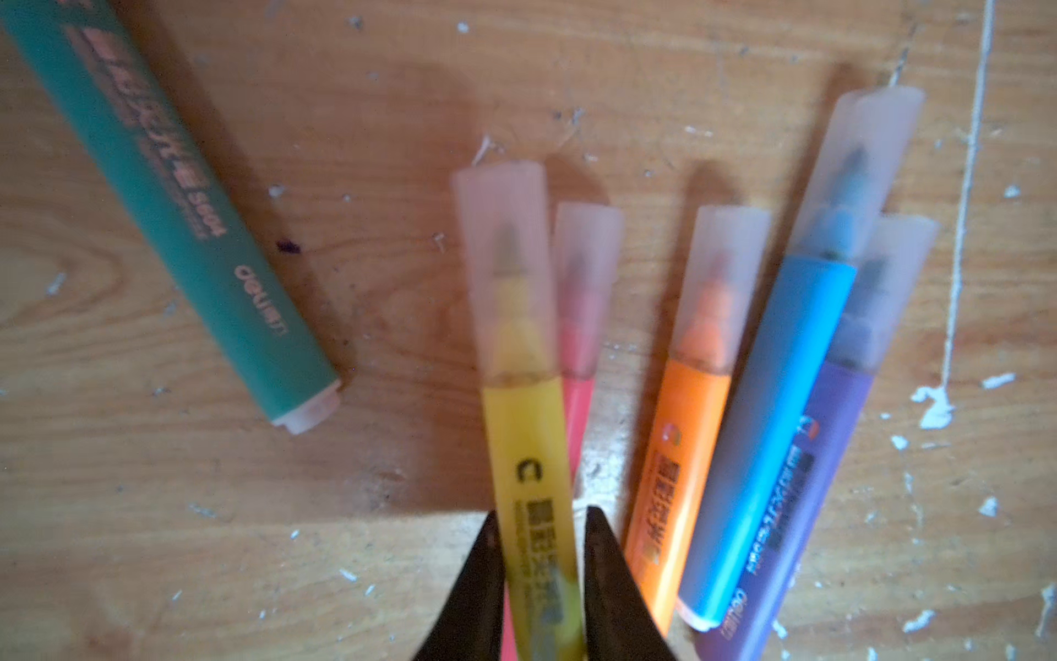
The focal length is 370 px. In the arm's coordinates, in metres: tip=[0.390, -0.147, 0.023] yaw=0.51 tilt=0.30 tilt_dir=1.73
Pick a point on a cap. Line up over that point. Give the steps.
Cap: pixel (732, 230)
Spot straight below the gripper: (534, 532)
Error right in the picture ~ 0.045 m
Error up in the picture ~ 0.070 m
Picture right, in the arm's axes = (cos(yaw), sin(yaw)) = (cos(0.51), sin(0.51)) = (0.873, 0.488)
Picture up, in the arm's axes = (-sin(yaw), cos(yaw)) = (-0.488, 0.873)
Move = error right * picture right + error up * picture up = 0.045 * (0.873, 0.488) + 0.070 * (-0.488, 0.873) = (0.005, 0.083) m
Goal = tip + move = (0.390, -0.147) + (0.005, 0.083) = (0.395, -0.064) m
Distance to move = sqrt(0.005**2 + 0.083**2) = 0.083 m
Lined up to begin with (within 0.02 m)? 0.083 >= 0.02, so no
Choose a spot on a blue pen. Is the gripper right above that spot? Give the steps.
Blue pen: pixel (875, 115)
Spot straight below the gripper: (534, 532)
Error right in the picture ~ 0.076 m
Error up in the picture ~ 0.094 m
Picture right, in the arm's axes = (cos(yaw), sin(yaw)) = (cos(0.51), sin(0.51)) = (0.873, 0.488)
Picture up, in the arm's axes = (-sin(yaw), cos(yaw)) = (-0.488, 0.873)
Move = error right * picture right + error up * picture up = 0.076 * (0.873, 0.488) + 0.094 * (-0.488, 0.873) = (0.020, 0.119) m
Goal = tip + move = (0.390, -0.147) + (0.020, 0.119) = (0.410, -0.028) m
Distance to move = sqrt(0.020**2 + 0.119**2) = 0.121 m
Lined up (within 0.02 m)? 0.121 >= 0.02, so no
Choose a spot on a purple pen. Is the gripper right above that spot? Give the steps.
Purple pen: pixel (904, 235)
Spot straight below the gripper: (534, 532)
Error right in the picture ~ 0.088 m
Error up in the picture ~ 0.069 m
Picture right, in the arm's axes = (cos(yaw), sin(yaw)) = (cos(0.51), sin(0.51)) = (0.873, 0.488)
Picture up, in the arm's axes = (-sin(yaw), cos(yaw)) = (-0.488, 0.873)
Move = error right * picture right + error up * picture up = 0.088 * (0.873, 0.488) + 0.069 * (-0.488, 0.873) = (0.043, 0.103) m
Goal = tip + move = (0.390, -0.147) + (0.043, 0.103) = (0.433, -0.044) m
Distance to move = sqrt(0.043**2 + 0.103**2) = 0.112 m
Lined up (within 0.02 m)? 0.112 >= 0.02, so no
